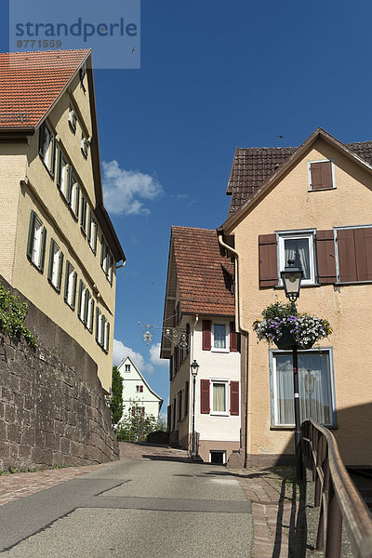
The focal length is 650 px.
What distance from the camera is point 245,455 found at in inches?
607

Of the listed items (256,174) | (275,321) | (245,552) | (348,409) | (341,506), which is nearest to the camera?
(341,506)

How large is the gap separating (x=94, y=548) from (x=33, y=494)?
3.65 metres

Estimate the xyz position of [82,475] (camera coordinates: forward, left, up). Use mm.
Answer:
(12422, 1968, -3734)

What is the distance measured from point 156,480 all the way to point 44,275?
7974 millimetres

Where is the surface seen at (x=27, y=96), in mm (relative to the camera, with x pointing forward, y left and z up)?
(17938, 4346, 5009)

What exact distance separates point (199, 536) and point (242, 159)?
1496 centimetres

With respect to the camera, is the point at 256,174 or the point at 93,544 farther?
the point at 256,174

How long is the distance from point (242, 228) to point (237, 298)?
1892 millimetres

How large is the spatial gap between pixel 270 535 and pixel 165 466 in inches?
381

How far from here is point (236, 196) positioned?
18.3m

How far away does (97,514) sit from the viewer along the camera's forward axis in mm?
7359

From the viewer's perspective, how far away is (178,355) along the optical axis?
120 feet

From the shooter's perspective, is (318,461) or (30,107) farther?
(30,107)

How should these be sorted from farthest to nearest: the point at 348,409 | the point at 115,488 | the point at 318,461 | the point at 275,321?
the point at 348,409, the point at 275,321, the point at 115,488, the point at 318,461

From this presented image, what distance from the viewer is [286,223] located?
1670 cm

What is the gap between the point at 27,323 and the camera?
13062 millimetres

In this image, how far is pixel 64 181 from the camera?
2023cm

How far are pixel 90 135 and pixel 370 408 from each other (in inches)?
586

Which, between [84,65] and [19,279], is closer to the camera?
[19,279]

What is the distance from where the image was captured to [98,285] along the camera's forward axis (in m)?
26.4

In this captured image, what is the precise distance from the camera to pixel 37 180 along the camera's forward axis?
16.9 metres

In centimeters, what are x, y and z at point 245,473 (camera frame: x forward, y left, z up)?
(1353, -124, -403)
